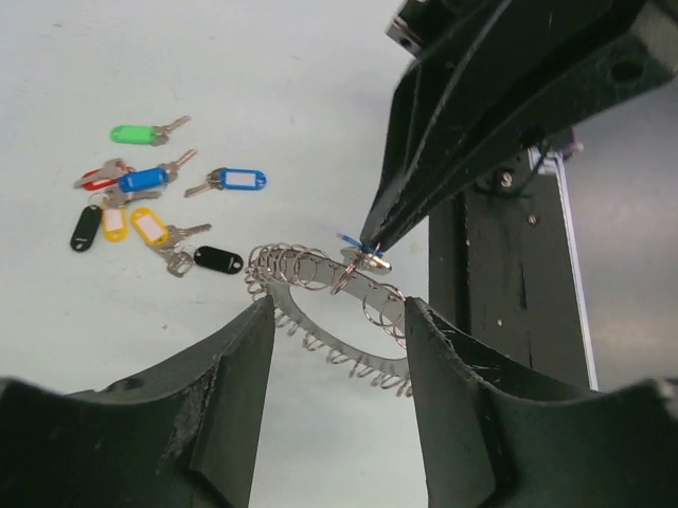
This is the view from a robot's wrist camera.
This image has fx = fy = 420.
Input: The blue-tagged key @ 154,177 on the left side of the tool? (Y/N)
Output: Y
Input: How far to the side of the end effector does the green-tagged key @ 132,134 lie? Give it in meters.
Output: The sideways correction needed to align the end effector with the green-tagged key @ 132,134 is 0.224 m left.
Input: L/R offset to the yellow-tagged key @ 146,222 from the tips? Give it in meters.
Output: The lateral shift required before the jaws line up with the yellow-tagged key @ 146,222 is 0.191 m left.
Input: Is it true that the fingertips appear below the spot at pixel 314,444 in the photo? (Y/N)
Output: N.
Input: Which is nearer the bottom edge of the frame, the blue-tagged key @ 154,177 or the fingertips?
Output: The fingertips are nearer the bottom of the frame than the blue-tagged key @ 154,177.
